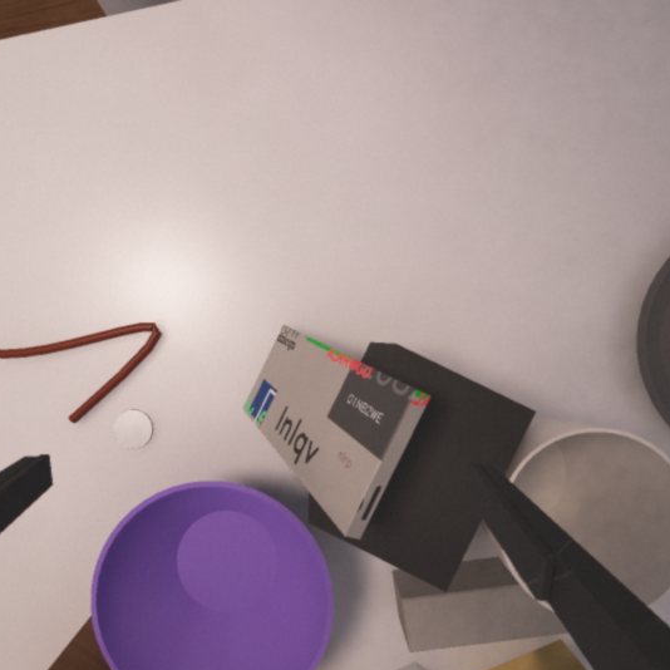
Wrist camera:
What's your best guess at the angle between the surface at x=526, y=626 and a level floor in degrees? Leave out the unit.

0

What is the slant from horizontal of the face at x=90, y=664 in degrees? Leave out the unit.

90

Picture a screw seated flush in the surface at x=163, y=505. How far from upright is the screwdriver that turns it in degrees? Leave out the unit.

59

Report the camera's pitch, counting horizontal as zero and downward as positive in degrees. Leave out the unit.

87

